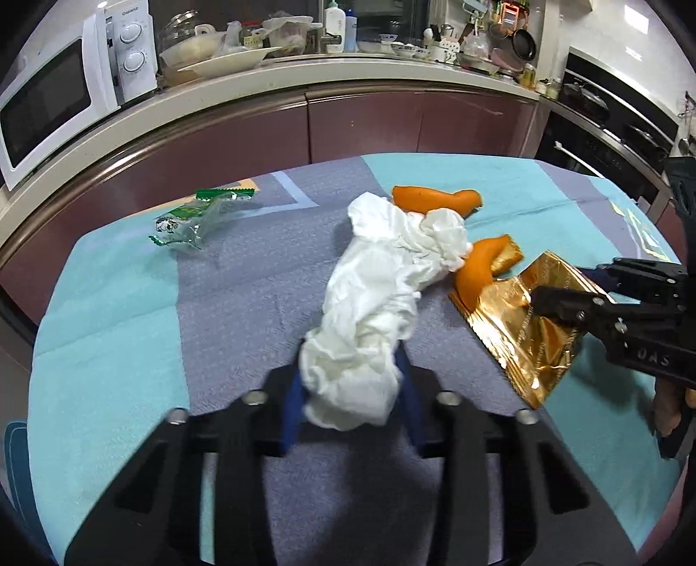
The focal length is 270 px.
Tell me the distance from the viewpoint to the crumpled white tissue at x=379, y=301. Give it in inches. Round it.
Approximately 4 in.

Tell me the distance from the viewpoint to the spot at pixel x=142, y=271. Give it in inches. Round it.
Approximately 6 in.

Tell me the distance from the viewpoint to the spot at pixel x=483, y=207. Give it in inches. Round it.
Approximately 8 in.

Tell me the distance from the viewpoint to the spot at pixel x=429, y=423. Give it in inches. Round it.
Approximately 3 in.

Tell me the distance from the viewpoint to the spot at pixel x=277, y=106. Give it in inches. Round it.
Approximately 15 in.

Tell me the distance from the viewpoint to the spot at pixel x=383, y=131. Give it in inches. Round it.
Approximately 22 in.

